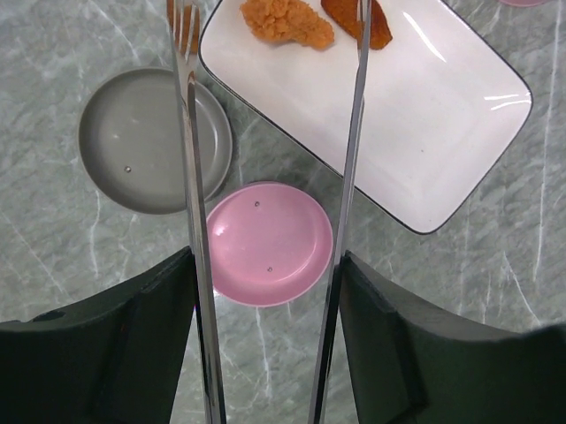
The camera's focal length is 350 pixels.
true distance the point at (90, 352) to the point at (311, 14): 26 centimeters
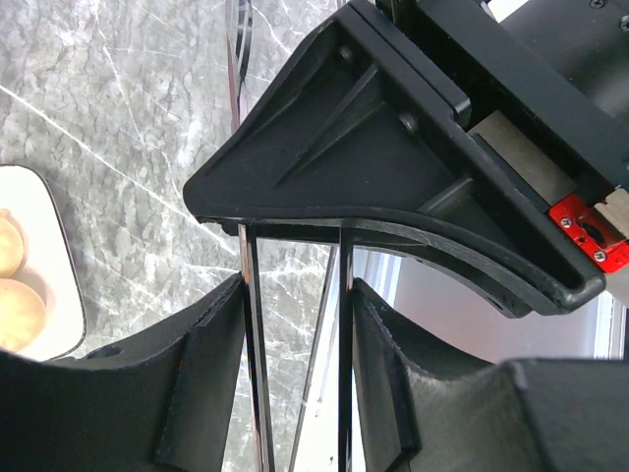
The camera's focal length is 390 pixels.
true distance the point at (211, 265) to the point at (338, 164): 29 centimeters
